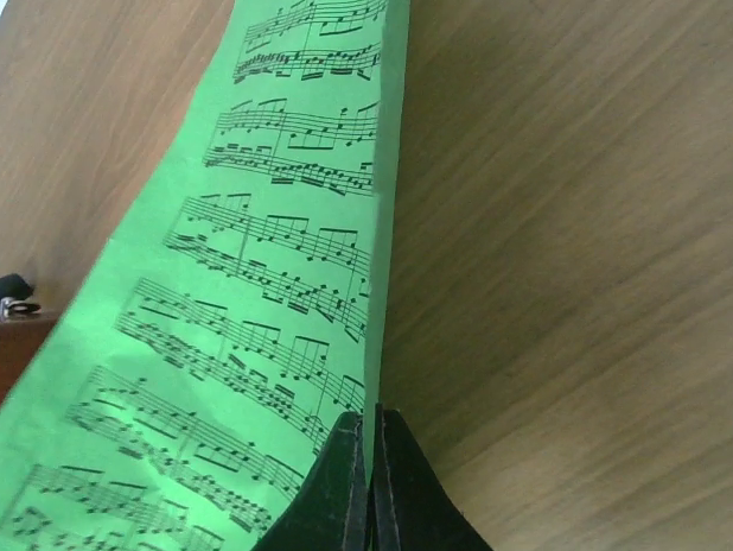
Quick check: how far is the point at (254, 226) from the point at (167, 279), in cm? Use a full sentence.
=> The distance from the point at (254, 226) to the point at (167, 279) is 4.3 cm.
How far do you reckon the point at (263, 31) is from the point at (287, 115), in cm? Use a full sentence.
=> The 3D distance between the point at (263, 31) and the point at (287, 115) comes to 4.8 cm.
Tell me how far it is between the point at (484, 344) and the point at (103, 219). Measure in cm. Use a full sentence.
=> The straight-line distance between the point at (484, 344) and the point at (103, 219) is 22.1 cm.
Can you tell me which is farther away, the point at (287, 115) or the point at (484, 344)? Use a full sentence.
=> Between the point at (287, 115) and the point at (484, 344), the more distant from the lens is the point at (287, 115).
